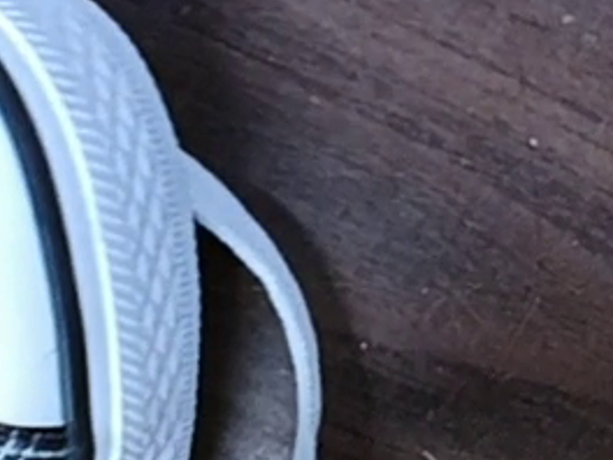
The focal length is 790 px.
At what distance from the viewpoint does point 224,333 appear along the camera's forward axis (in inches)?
4.91

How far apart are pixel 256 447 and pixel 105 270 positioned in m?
0.042

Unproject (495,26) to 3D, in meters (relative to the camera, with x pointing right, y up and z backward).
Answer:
(0.029, 0.031, -0.115)

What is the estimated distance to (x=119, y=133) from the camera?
101 mm

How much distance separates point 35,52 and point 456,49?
6.2cm

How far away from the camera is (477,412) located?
0.379ft

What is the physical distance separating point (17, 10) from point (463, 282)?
0.244ft

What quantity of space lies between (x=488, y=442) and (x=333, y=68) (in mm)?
62

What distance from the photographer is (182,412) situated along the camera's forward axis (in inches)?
4.38

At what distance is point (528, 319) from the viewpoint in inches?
4.49

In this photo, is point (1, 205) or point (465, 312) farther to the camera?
point (465, 312)

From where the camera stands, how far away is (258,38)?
0.407ft

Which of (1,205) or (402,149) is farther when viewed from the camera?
(402,149)

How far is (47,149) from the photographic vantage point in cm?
9.5

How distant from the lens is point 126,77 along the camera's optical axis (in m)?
0.105

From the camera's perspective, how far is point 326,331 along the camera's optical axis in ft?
0.397

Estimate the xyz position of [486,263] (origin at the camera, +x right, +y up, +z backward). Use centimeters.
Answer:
(2.7, -0.5, -11.5)

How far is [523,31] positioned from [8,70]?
0.245ft

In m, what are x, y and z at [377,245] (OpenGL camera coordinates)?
(0.011, -0.002, -0.119)

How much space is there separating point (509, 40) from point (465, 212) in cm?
2.7

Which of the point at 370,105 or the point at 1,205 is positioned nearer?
the point at 1,205
